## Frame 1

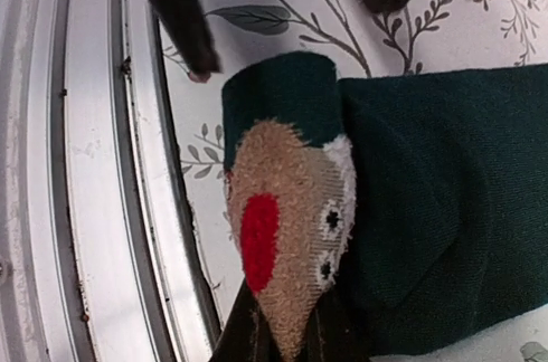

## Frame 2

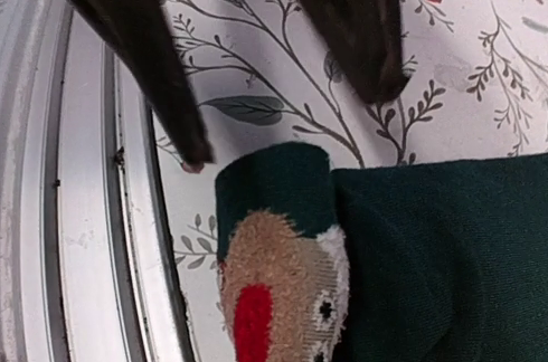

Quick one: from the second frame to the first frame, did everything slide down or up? Up.
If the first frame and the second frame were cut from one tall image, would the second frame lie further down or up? Up.
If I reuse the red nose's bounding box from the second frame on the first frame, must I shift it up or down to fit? Up.
